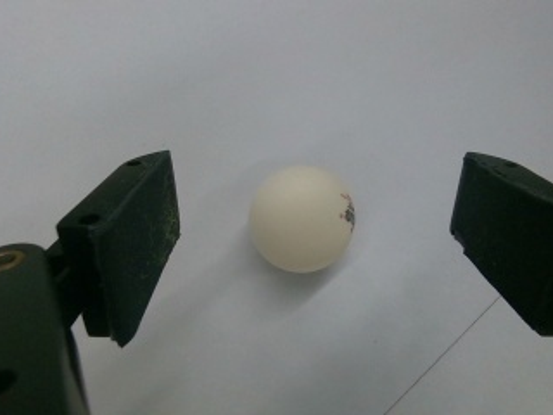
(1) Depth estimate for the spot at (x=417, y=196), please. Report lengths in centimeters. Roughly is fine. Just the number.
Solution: 18
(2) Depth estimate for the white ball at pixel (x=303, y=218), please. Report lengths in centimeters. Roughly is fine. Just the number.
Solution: 12
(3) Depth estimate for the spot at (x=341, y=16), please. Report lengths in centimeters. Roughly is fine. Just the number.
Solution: 22
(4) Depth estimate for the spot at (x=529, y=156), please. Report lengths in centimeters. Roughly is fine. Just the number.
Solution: 20
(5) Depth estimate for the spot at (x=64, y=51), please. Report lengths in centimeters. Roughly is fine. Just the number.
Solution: 18
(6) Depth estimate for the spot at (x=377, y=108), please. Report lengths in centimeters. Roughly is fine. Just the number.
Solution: 19
